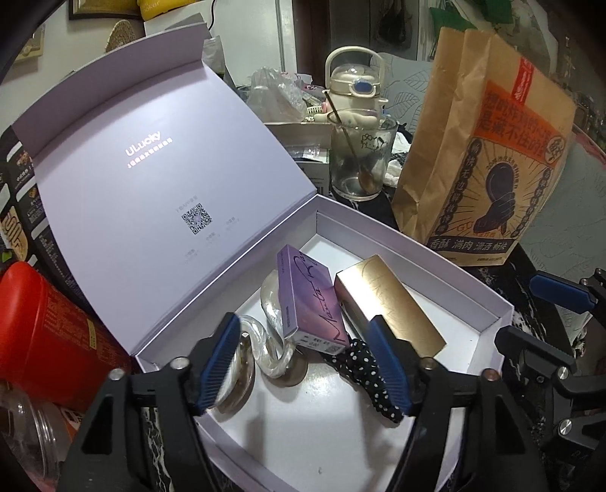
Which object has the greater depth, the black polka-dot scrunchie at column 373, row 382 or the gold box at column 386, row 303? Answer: the gold box
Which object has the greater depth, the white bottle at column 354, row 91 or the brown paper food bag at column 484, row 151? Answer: the white bottle
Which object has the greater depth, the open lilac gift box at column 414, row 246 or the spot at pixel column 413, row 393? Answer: the open lilac gift box at column 414, row 246
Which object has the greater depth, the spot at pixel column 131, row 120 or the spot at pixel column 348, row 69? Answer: the spot at pixel column 348, row 69
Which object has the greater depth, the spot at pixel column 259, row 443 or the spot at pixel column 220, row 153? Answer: the spot at pixel column 220, row 153
